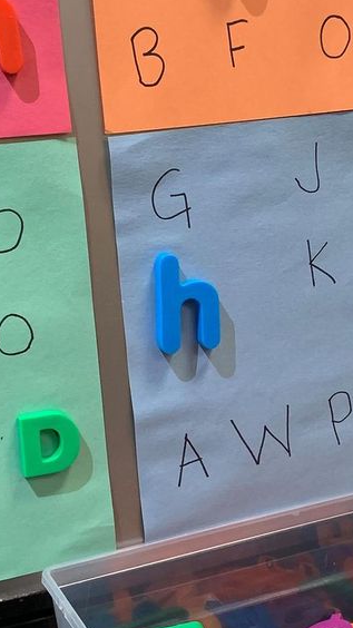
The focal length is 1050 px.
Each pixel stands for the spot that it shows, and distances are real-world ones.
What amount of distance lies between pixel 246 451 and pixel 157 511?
0.07 meters

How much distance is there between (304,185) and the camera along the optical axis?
0.63 metres

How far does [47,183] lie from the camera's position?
1.87 feet

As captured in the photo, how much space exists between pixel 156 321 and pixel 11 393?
3.6 inches

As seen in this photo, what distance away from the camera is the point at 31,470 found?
0.59 metres

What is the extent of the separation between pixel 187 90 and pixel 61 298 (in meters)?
0.14

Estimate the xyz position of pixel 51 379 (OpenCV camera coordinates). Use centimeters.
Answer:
(-7, 4, 59)

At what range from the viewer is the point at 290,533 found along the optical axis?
2.18 feet

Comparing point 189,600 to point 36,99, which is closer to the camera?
point 36,99

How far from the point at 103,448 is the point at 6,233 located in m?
0.14

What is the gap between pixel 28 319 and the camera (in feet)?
1.90

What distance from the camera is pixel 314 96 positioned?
618mm

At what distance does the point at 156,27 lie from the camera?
571mm

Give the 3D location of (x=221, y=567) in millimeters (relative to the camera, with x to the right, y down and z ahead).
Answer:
(28, 158, 655)

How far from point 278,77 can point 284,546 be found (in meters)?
0.29

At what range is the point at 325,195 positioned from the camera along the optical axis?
636 millimetres

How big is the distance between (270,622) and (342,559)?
0.06 meters

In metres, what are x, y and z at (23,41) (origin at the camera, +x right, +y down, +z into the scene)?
(-0.08, -0.14, 0.55)

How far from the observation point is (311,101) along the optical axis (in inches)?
24.3
